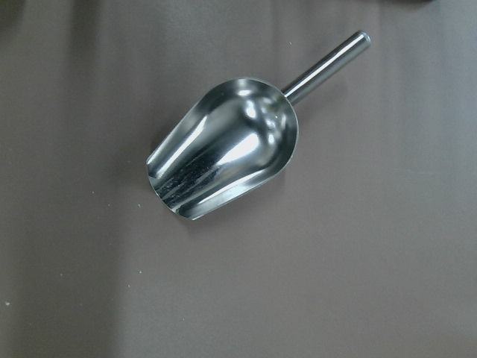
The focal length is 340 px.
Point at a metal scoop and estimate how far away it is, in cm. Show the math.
Position in the image: (234, 141)
Edge pixels: (228, 81), (294, 147)
Size in the image = √((294 - 228)² + (147 - 81)²) = 93 px
Physical size ≈ 8.4 cm
Depth = focal length · physical size / size in the image = 340 · 8.4 / 93 = 30.7 cm
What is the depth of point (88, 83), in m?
0.328
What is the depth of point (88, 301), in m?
0.319
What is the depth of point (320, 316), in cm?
35.2
